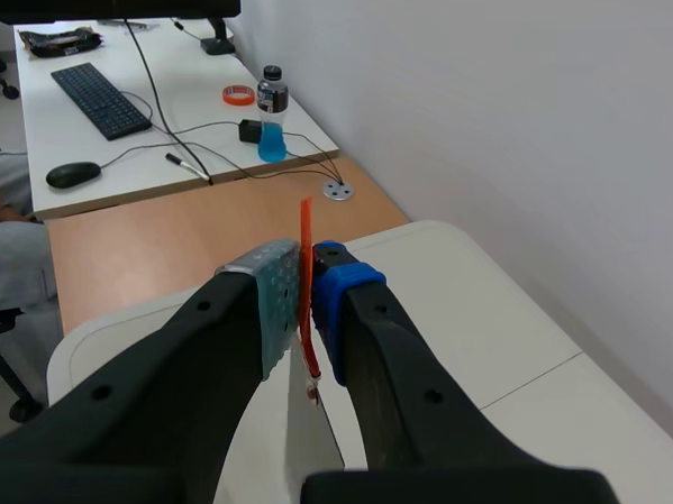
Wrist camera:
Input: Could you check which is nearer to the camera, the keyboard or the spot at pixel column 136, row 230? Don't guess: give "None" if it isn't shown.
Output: The spot at pixel column 136, row 230
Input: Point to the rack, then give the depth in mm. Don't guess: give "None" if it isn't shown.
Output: None
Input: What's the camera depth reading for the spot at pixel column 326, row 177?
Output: 1051 mm
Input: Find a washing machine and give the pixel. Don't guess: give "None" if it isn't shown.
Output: None
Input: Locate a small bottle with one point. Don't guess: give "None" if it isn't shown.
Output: column 271, row 129
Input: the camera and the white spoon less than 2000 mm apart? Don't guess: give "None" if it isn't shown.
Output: None
